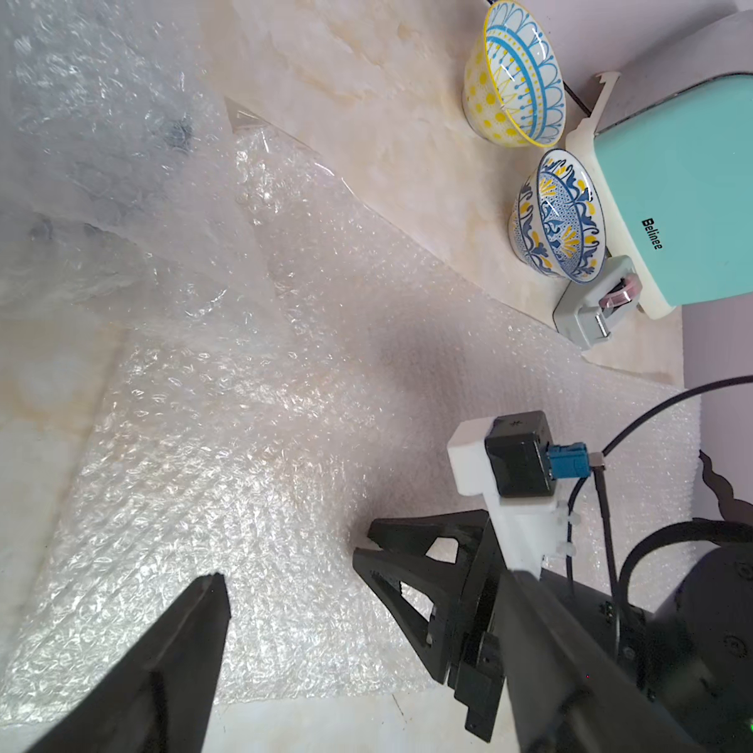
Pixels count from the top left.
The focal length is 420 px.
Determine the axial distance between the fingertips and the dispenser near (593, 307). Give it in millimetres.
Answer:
350 mm forward.
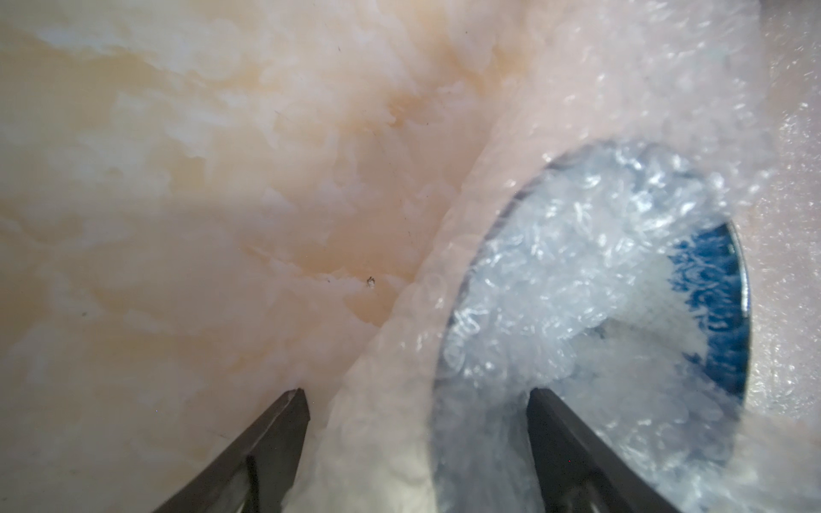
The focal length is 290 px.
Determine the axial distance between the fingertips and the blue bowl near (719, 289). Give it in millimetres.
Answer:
15 mm forward.
